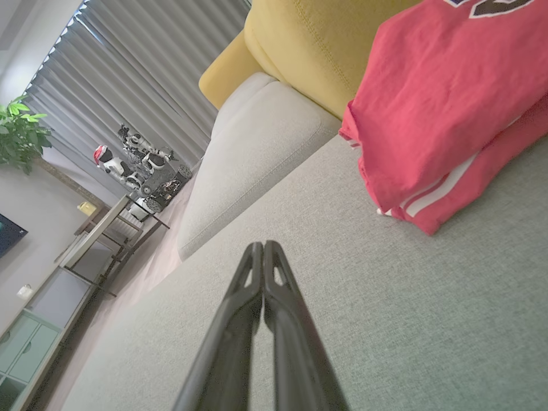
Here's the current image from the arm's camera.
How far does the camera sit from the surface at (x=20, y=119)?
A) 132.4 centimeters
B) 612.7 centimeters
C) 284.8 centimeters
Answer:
C
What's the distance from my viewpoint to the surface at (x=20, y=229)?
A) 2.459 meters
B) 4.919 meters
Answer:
A
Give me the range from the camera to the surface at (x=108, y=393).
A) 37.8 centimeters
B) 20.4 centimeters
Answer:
A
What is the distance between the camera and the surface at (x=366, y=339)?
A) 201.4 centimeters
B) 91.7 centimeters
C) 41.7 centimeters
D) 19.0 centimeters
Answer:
D
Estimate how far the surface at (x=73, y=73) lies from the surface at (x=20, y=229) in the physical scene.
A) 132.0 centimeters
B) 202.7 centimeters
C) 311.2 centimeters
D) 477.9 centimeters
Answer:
B
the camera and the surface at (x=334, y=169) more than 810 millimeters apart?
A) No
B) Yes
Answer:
A
